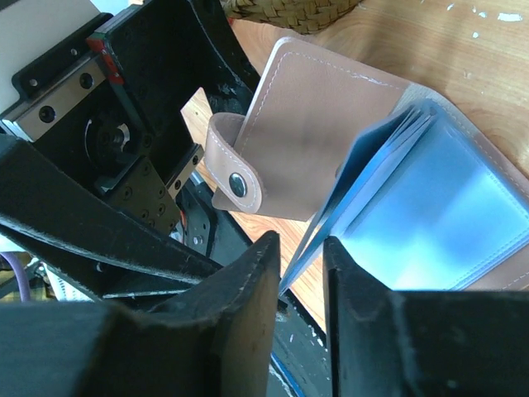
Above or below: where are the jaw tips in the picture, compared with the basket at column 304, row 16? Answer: below
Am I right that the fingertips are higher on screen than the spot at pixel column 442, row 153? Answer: no
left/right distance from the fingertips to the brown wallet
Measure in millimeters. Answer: right by 10mm
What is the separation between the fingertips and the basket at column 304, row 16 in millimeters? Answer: 119mm
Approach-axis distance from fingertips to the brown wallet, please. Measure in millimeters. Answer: 41mm
